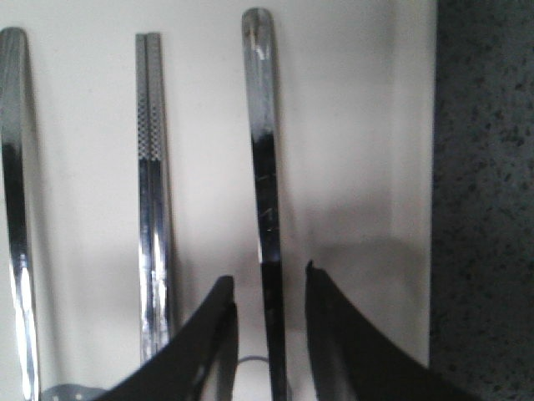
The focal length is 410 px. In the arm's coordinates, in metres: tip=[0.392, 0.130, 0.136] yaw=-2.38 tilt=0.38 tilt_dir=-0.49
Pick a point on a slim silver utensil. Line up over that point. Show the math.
Slim silver utensil: pixel (17, 121)
Going straight down, the gripper lands at: (281, 288)
Error right in the picture ~ -0.085 m
Error up in the picture ~ 0.057 m
Picture right, in the arm's axes = (cos(yaw), sin(yaw)) = (cos(-2.38), sin(-2.38)) = (-0.724, -0.690)
Picture up, in the arm's axes = (-sin(yaw), cos(yaw)) = (0.690, -0.724)
Move = error right * picture right + error up * picture up = -0.085 * (-0.724, -0.690) + 0.057 * (0.690, -0.724) = (0.101, 0.017) m
New position = tip + move = (0.392, 0.130) + (0.101, 0.017) = (0.493, 0.147) m
Distance to move = sqrt(0.101**2 + 0.017**2) = 0.102 m
Lined up already (within 0.02 m)? 0.102 >= 0.02, so no
